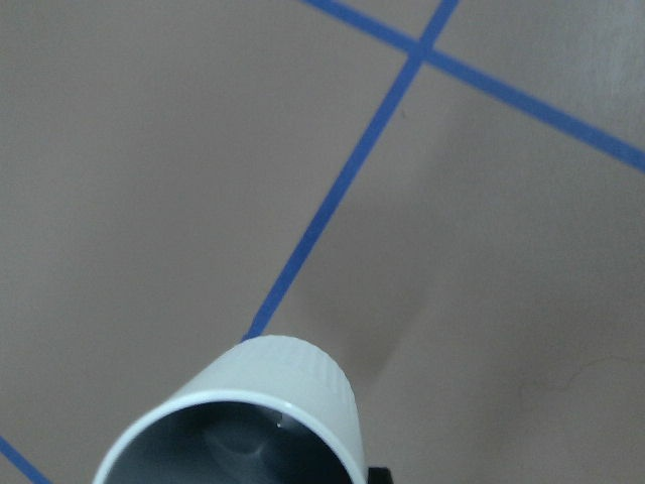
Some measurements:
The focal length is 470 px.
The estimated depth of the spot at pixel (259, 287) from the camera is 311 mm.
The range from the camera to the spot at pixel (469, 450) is 277 mm.
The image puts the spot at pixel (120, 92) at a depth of 342 mm.
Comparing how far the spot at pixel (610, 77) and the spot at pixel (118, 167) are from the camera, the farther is the spot at pixel (118, 167).
